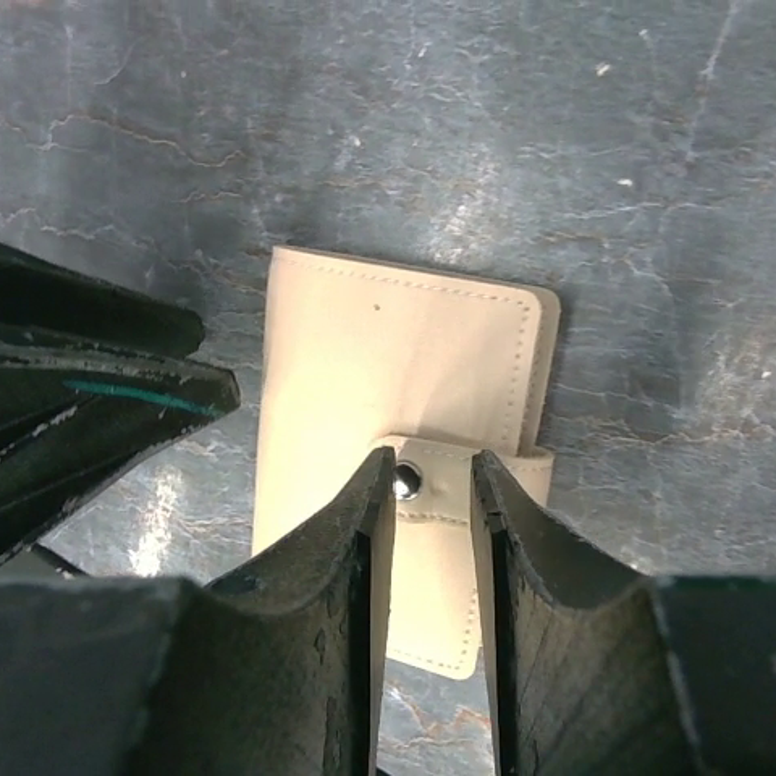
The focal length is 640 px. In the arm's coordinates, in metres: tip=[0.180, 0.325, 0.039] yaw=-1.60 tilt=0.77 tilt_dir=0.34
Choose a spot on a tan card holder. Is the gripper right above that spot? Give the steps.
Tan card holder: pixel (419, 362)
Going straight down, the gripper lands at: (444, 454)
Gap right in the image ≈ -0.007 m
Gap up in the image ≈ 0.023 m
Image right, in the arm's axes = (cos(yaw), sin(yaw)) = (cos(-1.60), sin(-1.60)) = (-0.029, -1.000)
Image up, in the arm's axes = (-sin(yaw), cos(yaw)) = (1.000, -0.029)
Move = gap right × image right + gap up × image up = -0.007 × (-0.029, -1.000) + 0.023 × (1.000, -0.029) = (0.023, 0.006) m
Target = tip + move = (0.180, 0.325) + (0.023, 0.006) = (0.203, 0.331) m
Distance to move = √(0.023² + 0.006²) = 0.024 m
Lined up (within 0.02 m)? 0.024 ≥ 0.02, so no
